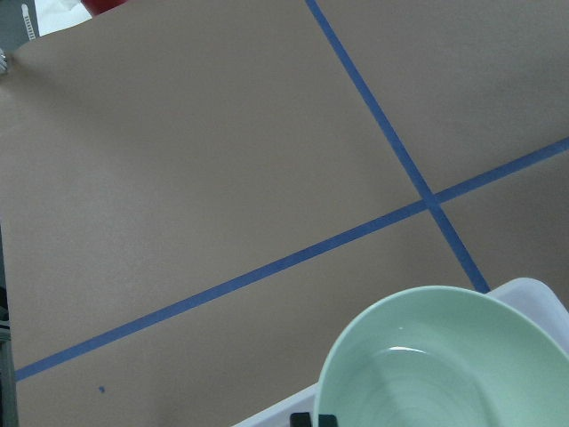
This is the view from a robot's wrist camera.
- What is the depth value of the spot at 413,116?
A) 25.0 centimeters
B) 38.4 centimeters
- B)
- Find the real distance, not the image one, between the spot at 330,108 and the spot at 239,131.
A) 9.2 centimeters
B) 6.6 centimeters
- A)
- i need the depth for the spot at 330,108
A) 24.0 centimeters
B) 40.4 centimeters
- B)
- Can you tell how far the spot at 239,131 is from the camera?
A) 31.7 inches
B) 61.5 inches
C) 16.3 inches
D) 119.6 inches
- C)
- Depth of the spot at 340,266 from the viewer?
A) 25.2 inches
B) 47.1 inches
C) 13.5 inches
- C)
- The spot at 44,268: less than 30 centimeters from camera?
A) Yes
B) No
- B)
